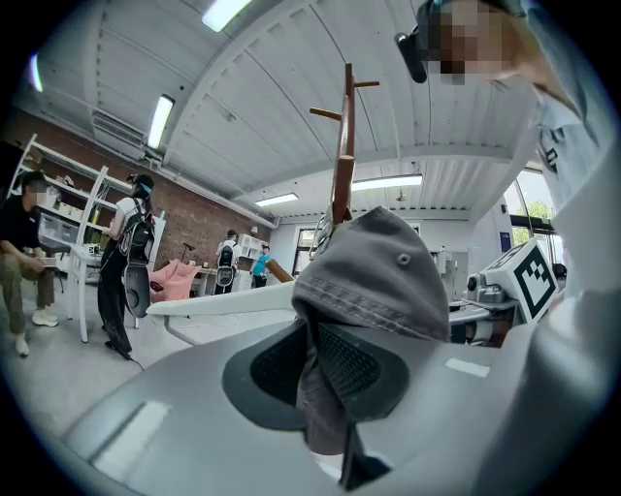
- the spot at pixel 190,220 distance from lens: 9.9 feet
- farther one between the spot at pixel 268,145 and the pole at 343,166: The spot at pixel 268,145
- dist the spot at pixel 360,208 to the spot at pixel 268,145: 8.5 feet
